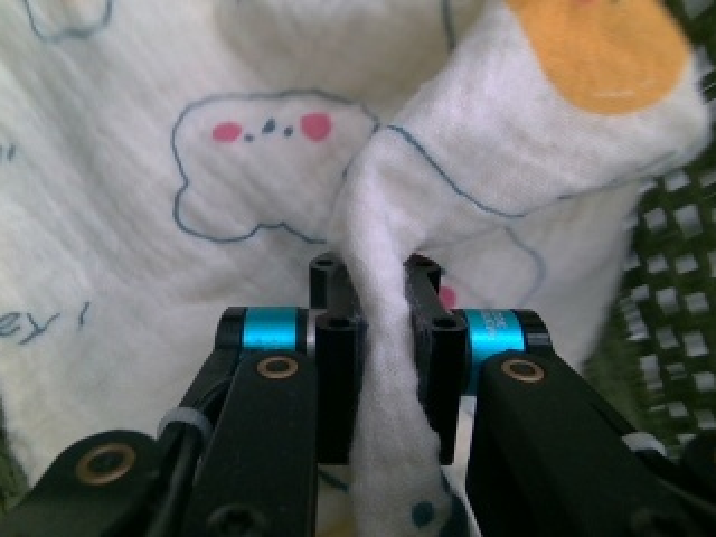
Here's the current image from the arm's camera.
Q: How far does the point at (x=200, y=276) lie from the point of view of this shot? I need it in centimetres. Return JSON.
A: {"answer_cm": 11.7}
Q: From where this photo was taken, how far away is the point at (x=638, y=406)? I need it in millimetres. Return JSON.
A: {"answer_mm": 174}
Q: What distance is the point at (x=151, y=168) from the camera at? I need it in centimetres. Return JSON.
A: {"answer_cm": 10.8}
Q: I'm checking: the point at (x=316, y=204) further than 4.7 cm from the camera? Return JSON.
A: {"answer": true}
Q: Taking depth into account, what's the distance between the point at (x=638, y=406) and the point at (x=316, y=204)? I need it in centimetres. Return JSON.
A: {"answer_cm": 13.7}
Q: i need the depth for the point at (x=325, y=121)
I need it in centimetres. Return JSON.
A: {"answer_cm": 11.6}
